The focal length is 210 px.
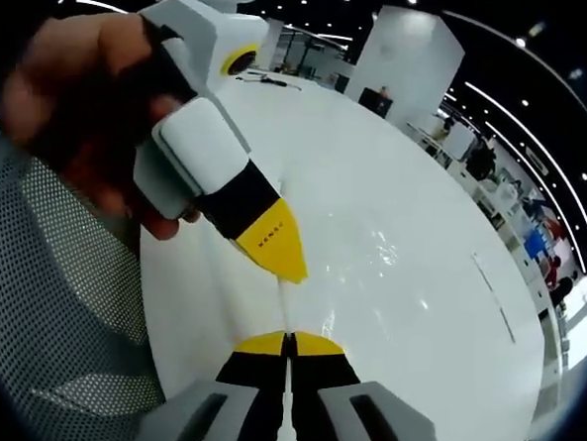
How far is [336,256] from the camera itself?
0.751 feet

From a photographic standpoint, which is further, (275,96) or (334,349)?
(275,96)

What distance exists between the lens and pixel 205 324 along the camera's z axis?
13.7 centimetres

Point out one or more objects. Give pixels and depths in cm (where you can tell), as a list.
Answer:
- bag (386, 254): 25.9 cm
- table (426, 393)
- mesh sleeve (49, 302)

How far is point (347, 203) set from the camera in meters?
0.31

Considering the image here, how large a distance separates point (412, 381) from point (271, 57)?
19.239 ft

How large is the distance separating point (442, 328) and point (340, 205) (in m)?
0.23

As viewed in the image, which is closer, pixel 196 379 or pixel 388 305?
pixel 196 379

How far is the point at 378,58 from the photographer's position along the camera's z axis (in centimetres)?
184.7

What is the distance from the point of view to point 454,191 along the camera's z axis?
0.67 meters

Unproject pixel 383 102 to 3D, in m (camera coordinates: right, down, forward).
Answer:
(1.007, -1.318, 1.899)

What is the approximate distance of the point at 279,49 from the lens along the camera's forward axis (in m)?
3.99

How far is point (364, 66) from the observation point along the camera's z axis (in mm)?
2008

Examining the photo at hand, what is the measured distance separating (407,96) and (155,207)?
269.2cm

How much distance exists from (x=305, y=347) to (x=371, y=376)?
118 millimetres

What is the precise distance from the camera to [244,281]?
174 millimetres

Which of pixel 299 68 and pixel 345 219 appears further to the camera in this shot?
pixel 299 68

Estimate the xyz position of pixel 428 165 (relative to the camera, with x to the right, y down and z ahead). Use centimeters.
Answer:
(57.8, -23.7, 73.8)
